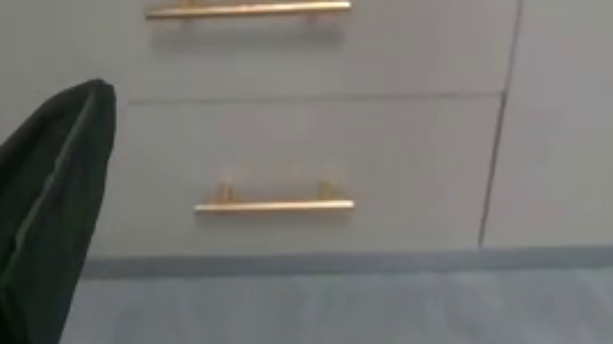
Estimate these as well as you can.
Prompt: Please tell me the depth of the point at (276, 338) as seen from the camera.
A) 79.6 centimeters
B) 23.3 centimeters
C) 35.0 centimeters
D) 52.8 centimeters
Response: A)

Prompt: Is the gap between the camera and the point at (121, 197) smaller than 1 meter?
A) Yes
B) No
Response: A)

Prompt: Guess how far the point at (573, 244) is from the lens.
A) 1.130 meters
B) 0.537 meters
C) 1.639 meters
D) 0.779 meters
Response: D)

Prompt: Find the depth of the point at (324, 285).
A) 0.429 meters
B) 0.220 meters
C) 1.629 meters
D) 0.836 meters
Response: D)

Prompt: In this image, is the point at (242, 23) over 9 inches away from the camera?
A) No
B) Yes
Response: B)

